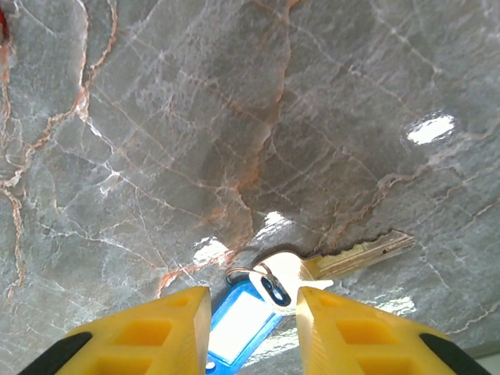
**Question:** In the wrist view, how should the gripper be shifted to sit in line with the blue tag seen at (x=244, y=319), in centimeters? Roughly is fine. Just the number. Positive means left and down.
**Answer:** [0, 2]

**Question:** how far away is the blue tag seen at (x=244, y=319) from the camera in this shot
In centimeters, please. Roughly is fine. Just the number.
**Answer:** 11

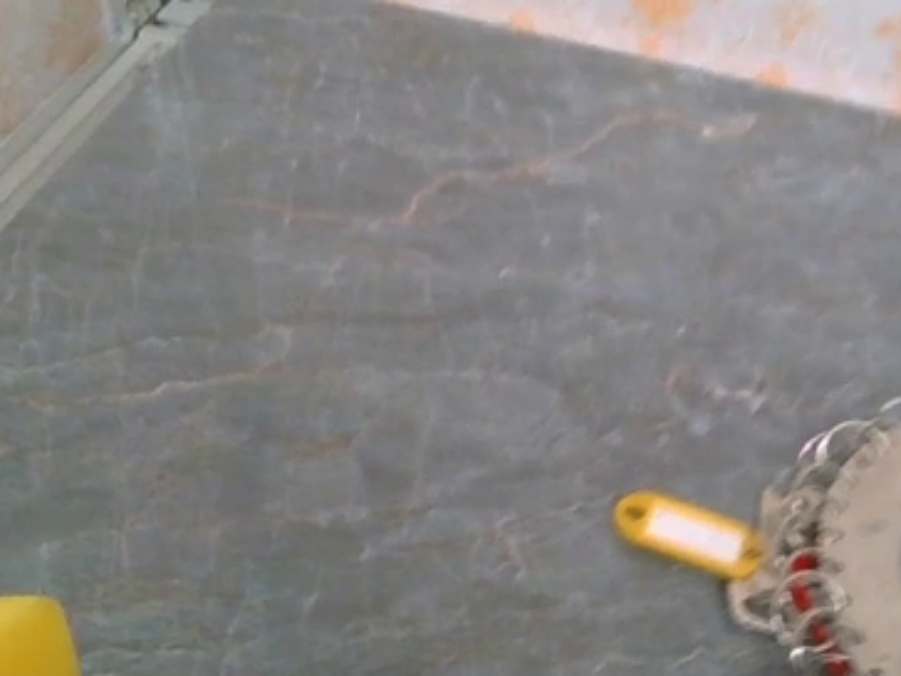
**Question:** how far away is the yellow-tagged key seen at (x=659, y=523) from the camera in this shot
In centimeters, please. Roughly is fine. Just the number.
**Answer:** 31

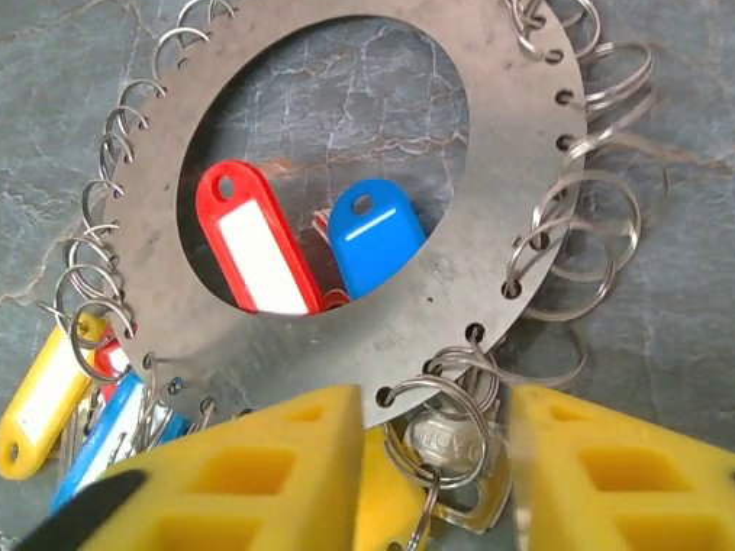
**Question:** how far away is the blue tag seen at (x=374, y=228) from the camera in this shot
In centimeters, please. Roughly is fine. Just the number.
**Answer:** 13

